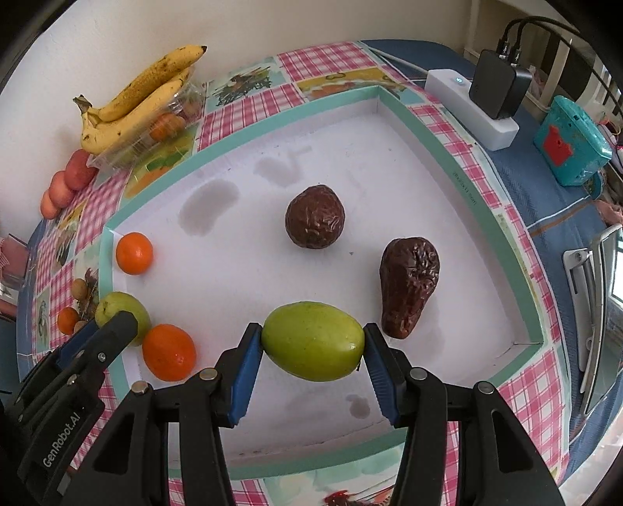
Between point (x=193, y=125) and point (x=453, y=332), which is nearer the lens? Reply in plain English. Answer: Going with point (x=453, y=332).
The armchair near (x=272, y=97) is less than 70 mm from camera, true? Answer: There isn't an armchair in this view.
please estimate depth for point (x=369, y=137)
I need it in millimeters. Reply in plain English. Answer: About 172 mm from the camera.
